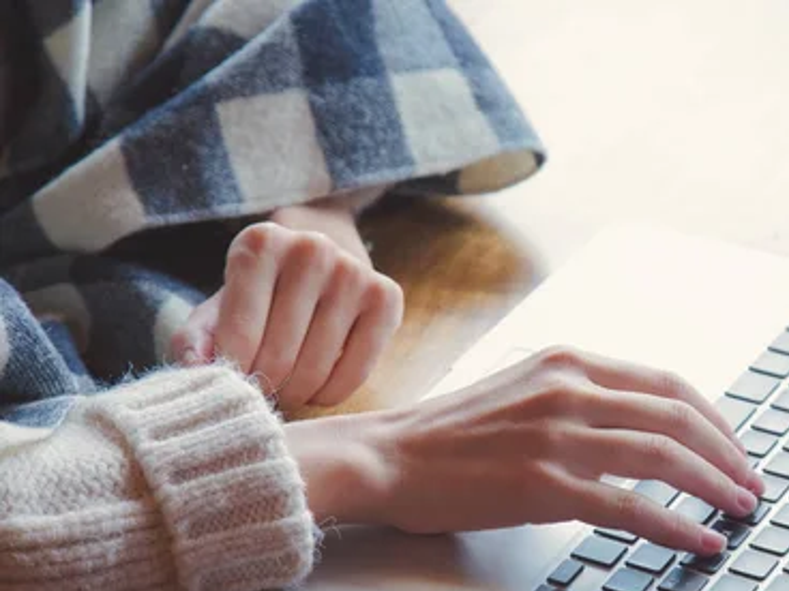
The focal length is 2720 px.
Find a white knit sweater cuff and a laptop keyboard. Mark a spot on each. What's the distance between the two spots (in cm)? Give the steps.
White knit sweater cuff: pixel (217, 480), depth ≈ 123.3 cm
Laptop keyboard: pixel (766, 547), depth ≈ 127.3 cm
Offset in the image plane ≈ 25.3 cm
Depth offset = 127.3 - 123.3 = 4.0 cm
Total distance = sqrt(offset in the image plane^2 + depth offset^2) = sqrt(25.3^2 + 4.0^2) = 25.6 cm
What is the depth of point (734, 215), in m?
1.575
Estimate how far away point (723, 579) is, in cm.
125.1
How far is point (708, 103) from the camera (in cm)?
169.2
